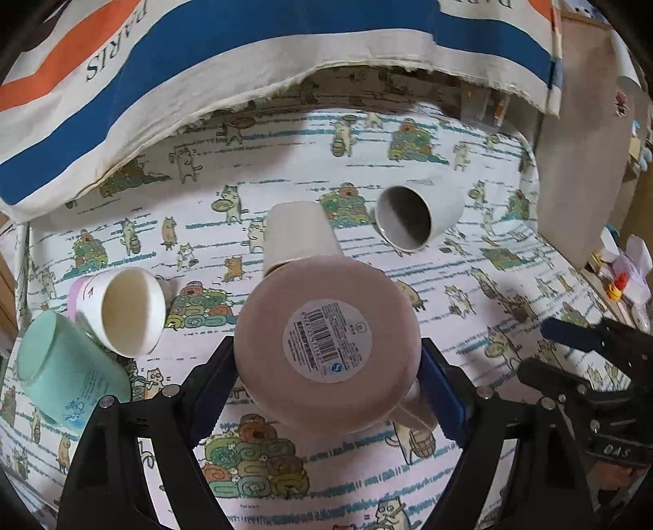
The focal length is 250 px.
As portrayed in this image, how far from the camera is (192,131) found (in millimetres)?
226

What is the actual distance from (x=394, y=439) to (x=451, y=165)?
36.9 cm

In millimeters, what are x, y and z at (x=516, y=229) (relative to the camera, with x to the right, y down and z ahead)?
(380, -85, 387)

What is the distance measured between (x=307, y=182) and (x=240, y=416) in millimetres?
268

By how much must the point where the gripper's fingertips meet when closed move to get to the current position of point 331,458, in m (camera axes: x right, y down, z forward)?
(0.004, 0.087, 0.001)

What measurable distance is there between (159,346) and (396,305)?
209 millimetres

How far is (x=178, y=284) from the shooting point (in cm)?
24.6

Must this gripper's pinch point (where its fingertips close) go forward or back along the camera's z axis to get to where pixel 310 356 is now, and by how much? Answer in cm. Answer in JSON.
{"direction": "back", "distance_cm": 4.4}

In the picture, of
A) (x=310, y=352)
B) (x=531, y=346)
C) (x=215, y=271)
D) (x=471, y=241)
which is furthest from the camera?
(x=471, y=241)

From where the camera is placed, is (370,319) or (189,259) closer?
(370,319)

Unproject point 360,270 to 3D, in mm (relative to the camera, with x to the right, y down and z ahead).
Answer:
(15, -1, 106)

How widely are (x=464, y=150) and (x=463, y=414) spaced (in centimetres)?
38.8

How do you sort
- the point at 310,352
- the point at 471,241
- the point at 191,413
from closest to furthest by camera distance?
the point at 191,413 → the point at 310,352 → the point at 471,241

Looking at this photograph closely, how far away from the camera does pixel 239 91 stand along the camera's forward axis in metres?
0.143

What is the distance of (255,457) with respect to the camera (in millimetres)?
129

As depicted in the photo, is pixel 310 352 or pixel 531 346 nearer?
pixel 310 352

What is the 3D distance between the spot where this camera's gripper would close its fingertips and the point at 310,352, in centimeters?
4.4

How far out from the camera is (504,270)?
273 mm

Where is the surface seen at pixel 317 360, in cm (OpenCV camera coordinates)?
(-0.3, 3.1, 8.6)

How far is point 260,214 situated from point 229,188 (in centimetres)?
5.4

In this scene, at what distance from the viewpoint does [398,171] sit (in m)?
0.319

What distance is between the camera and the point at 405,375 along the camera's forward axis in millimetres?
86

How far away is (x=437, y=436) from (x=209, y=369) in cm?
15.7

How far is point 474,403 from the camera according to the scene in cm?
6.4

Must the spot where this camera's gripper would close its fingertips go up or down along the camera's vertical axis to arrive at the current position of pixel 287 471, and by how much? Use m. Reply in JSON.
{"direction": "down", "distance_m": 0.095}

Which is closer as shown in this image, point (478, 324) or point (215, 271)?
point (478, 324)

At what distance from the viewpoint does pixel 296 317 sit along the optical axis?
9.4 cm
